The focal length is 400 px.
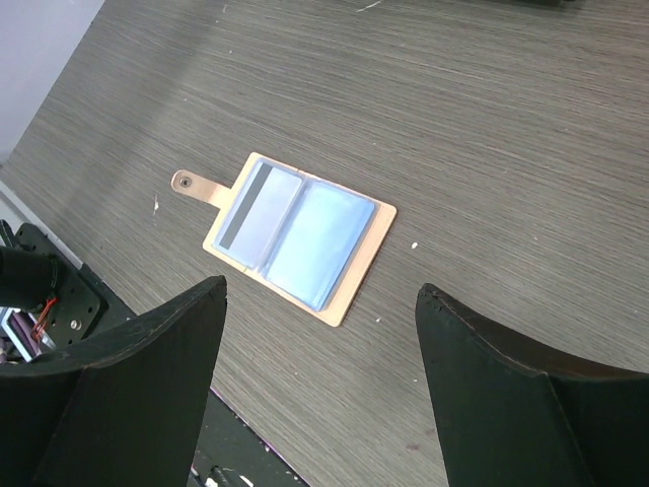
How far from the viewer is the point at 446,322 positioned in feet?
0.367

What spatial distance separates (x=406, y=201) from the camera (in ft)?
1.017

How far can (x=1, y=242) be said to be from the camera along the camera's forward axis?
503 mm

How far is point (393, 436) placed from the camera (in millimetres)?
270

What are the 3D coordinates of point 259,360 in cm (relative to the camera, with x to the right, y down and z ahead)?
(-5.5, 9.7, 32.6)

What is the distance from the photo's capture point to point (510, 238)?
0.273 metres

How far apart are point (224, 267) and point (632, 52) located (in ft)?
1.161

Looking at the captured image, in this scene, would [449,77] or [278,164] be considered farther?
[278,164]

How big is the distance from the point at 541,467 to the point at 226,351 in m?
0.304

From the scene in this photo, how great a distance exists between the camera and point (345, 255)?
0.310m

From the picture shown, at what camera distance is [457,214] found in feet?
0.957

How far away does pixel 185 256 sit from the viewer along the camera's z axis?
1.269 feet

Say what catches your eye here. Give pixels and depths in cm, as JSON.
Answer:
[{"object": "table", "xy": [487, 133], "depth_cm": 29.8}, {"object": "card holder", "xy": [305, 238], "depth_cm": 32.5}, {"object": "pale striped card", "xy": [259, 213], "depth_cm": 35.2}]

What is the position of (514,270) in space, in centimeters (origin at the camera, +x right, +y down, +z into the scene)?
(12.7, 1.8, 26.7)

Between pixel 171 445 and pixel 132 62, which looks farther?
pixel 132 62

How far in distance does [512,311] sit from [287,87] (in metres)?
0.285

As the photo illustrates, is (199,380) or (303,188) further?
(303,188)

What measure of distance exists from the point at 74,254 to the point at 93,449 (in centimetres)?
46.3
